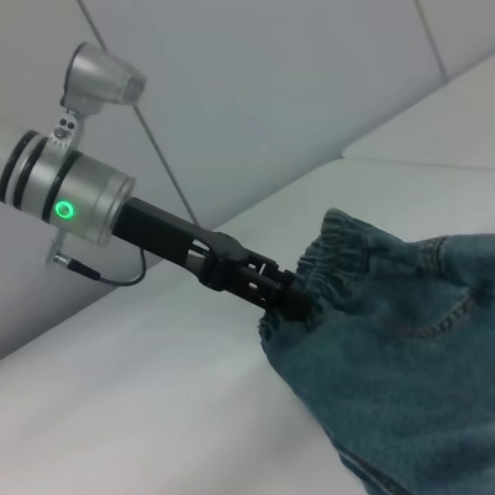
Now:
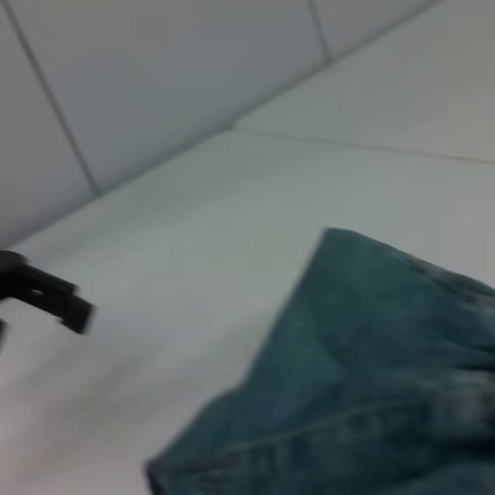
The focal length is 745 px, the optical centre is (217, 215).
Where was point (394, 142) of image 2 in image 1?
out of view
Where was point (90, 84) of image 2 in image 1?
[190, 118]
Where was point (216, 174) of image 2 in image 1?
[326, 208]
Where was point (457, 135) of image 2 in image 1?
out of view
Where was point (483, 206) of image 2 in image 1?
out of view
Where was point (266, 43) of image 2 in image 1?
[377, 64]
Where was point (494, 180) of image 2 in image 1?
out of view
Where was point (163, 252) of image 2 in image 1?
hidden
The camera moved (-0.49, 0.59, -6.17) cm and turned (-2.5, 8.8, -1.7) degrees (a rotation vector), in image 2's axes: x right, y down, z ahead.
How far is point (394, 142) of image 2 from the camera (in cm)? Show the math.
Same point in image 1: out of view, so can't triangulate
Depth: about 70.5 cm
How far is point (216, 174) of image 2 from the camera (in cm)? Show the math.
Same point in image 1: (326, 208)
Lens distortion: small
With the camera's turn undone = (326, 208) rotated by (2.5, -8.8, 1.7) degrees = (212, 177)
Disparity in x = 212 - 216 = -4 px, too small to triangulate
Depth: about 81.6 cm
